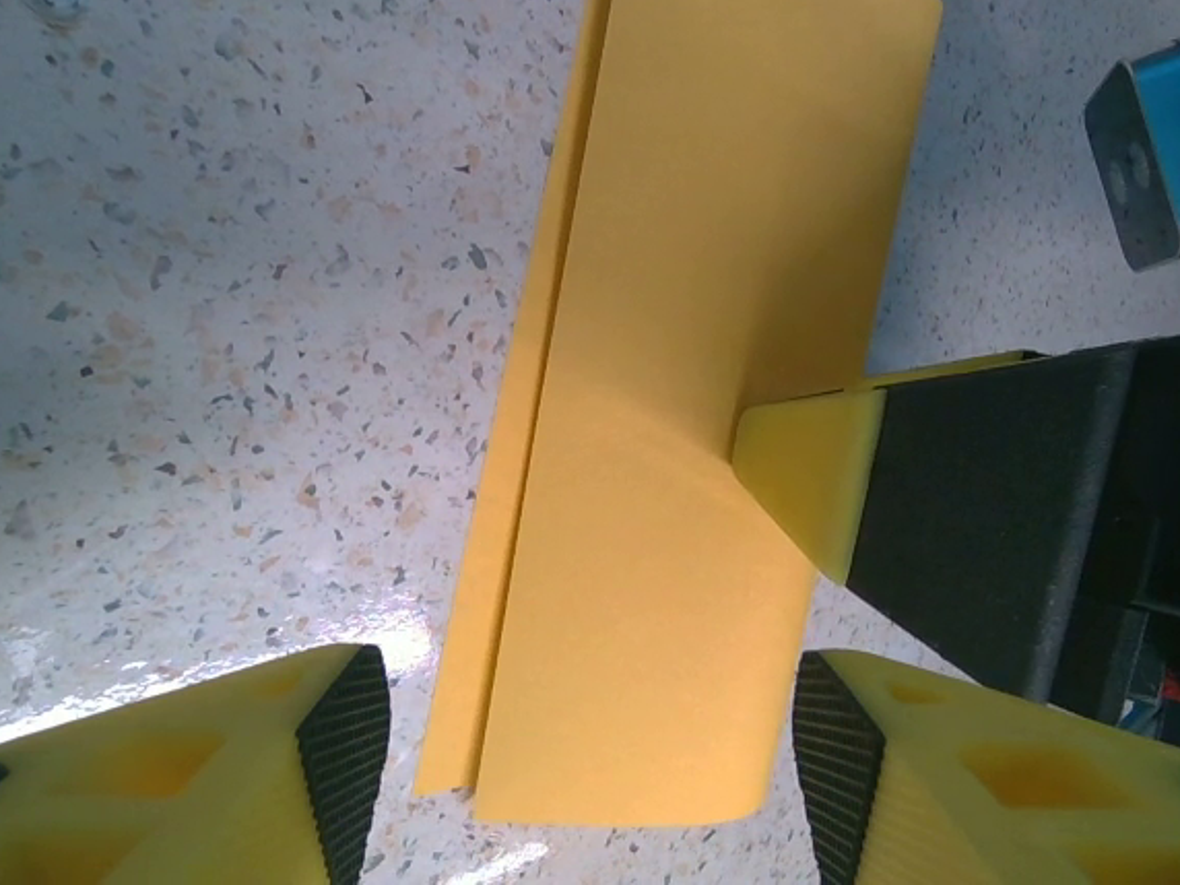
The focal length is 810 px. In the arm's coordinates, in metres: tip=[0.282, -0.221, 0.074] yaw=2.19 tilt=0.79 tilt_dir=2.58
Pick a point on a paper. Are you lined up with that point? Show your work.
Paper: at (741, 153)
Spot straight below the gripper: (340, 530)
Offset right in the image: about 0.094 m
Offset up in the image: about 0.068 m
Image right, in the arm's axes = (cos(yaw), sin(yaw)) = (cos(2.19), sin(2.19)) = (-0.580, 0.814)
Image up, in the arm's axes = (-sin(yaw), cos(yaw)) = (-0.814, -0.580)
Move = offset right * image right + offset up * image up = 0.094 * (-0.580, 0.814) + 0.068 * (-0.814, -0.580) = (-0.110, 0.037) m
New position = tip + move = (0.282, -0.221) + (-0.110, 0.037) = (0.172, -0.184) m
Length of the move = sqrt((-0.110)^2 + 0.037^2) = 0.116 m
Lined up (within 0.02 m)? 0.116 >= 0.02, so no
